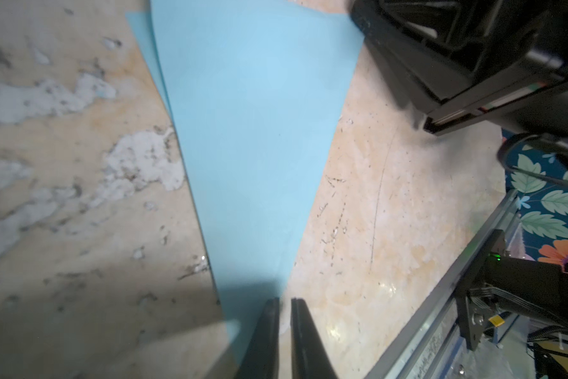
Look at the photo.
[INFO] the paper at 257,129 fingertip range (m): 0.077
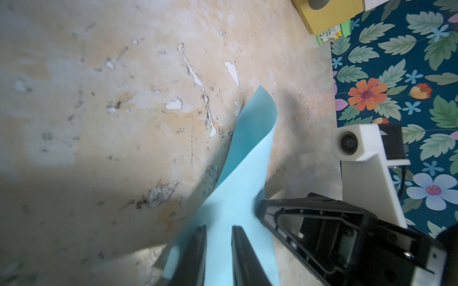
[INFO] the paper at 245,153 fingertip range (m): 0.052
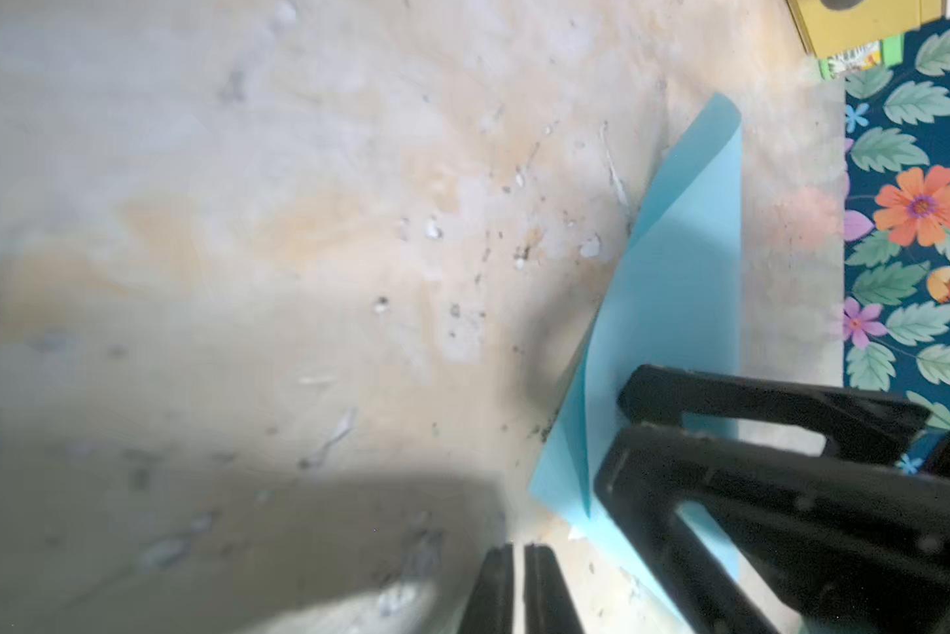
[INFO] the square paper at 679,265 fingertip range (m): 0.096
